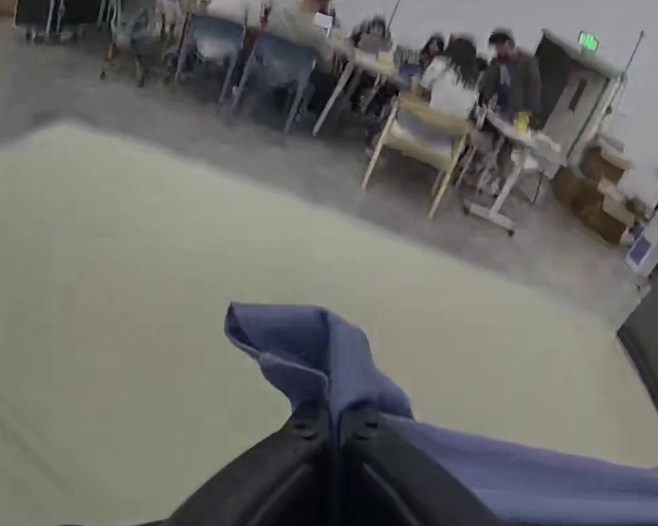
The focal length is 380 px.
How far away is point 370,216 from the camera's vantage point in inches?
90.11

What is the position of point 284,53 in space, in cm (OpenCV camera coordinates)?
(-31.1, -144.3, 237.5)

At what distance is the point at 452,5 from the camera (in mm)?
4278

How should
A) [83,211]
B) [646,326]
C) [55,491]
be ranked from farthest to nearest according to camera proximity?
[646,326] → [83,211] → [55,491]

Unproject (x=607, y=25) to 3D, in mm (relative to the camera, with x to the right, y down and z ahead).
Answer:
(4164, -3472, 3971)

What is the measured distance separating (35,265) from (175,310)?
27.5 centimetres

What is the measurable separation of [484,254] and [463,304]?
1.680 meters

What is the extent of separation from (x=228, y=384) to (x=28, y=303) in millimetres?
350

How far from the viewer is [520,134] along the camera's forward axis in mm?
2490

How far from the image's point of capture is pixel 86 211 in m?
0.711

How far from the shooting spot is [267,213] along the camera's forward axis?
949mm

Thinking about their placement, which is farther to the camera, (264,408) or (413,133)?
(413,133)

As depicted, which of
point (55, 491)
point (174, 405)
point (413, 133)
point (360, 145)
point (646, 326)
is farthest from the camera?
point (360, 145)

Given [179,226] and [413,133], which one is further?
[413,133]

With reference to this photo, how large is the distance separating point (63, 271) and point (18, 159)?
48.0 cm

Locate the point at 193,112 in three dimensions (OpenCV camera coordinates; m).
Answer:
(-1.064, -1.164, 2.727)

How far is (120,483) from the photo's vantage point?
36.2 cm

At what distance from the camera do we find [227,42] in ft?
8.284

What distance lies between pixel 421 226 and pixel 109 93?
8.577 feet

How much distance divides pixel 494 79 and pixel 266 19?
7.314ft

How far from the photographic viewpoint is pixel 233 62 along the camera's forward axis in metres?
2.631

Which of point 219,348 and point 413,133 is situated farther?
point 413,133

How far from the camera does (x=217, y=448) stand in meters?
0.449
